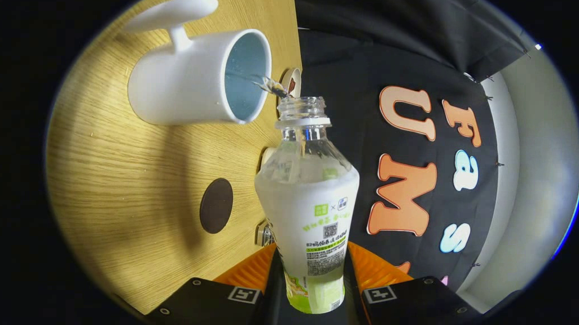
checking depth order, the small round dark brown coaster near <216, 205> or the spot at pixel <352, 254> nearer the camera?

The spot at pixel <352, 254> is closer.

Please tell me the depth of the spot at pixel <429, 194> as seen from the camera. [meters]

0.631 m from the camera.

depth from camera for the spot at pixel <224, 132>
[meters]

Roughly 0.282 m from the viewpoint.

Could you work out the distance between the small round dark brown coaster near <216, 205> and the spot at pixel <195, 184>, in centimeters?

They're about 6.9 cm apart.

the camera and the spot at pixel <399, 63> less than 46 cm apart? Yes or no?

no

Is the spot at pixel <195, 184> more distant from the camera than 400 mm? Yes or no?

no

